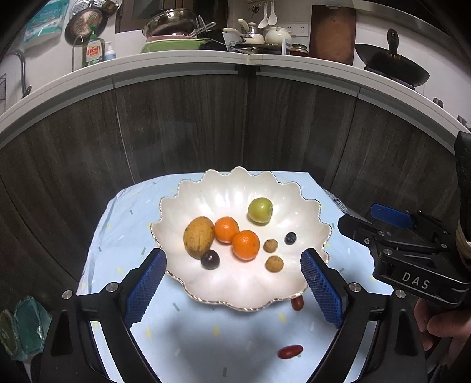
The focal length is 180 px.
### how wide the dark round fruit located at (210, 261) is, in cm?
2.9 cm

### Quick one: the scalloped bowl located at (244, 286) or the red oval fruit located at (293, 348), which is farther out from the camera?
The scalloped bowl

